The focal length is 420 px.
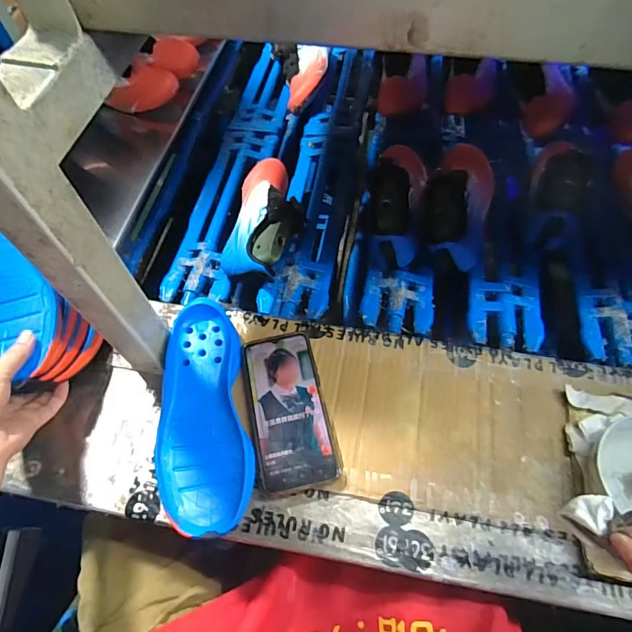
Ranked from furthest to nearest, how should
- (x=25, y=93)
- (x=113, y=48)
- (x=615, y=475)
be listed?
(x=615, y=475)
(x=113, y=48)
(x=25, y=93)

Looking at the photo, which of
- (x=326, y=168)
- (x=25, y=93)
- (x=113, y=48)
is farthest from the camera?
(x=326, y=168)

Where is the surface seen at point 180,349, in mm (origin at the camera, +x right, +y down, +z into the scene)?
(-145, 36, 450)

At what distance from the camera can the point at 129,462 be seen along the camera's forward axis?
0.43m

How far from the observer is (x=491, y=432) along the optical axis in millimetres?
433

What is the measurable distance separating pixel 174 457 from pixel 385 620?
0.26 meters

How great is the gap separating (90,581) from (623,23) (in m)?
0.65

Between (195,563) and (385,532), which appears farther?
(195,563)

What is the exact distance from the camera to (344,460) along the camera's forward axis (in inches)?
16.61

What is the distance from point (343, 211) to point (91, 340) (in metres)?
0.39

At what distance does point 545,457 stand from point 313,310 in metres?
0.31

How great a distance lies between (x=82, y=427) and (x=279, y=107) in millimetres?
646

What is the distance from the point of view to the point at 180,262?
60.7cm

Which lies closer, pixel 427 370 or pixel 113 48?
pixel 113 48

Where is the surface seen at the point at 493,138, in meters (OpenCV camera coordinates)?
(0.301, -0.302, 0.716)

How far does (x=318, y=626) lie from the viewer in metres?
0.44

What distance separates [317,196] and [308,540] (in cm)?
48.0

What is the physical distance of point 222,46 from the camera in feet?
2.64

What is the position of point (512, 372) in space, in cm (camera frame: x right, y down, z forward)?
(21.6, 6.2, 46.4)

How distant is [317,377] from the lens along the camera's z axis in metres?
0.46

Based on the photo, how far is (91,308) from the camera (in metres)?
0.35

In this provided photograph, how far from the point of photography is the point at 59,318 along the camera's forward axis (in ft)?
1.40

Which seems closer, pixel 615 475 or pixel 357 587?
pixel 615 475
